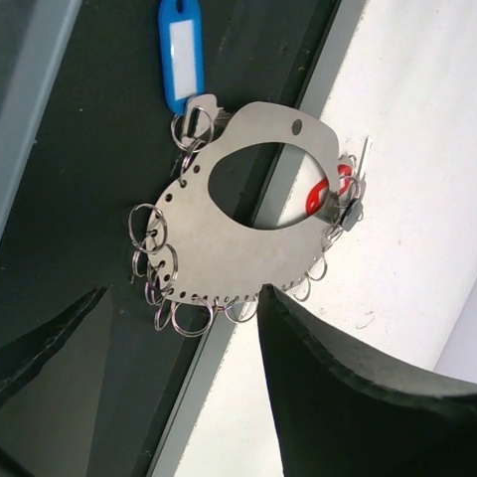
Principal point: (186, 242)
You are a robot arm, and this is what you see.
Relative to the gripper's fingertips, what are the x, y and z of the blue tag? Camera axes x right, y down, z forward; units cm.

(-0.1, -9.9, 2.6)

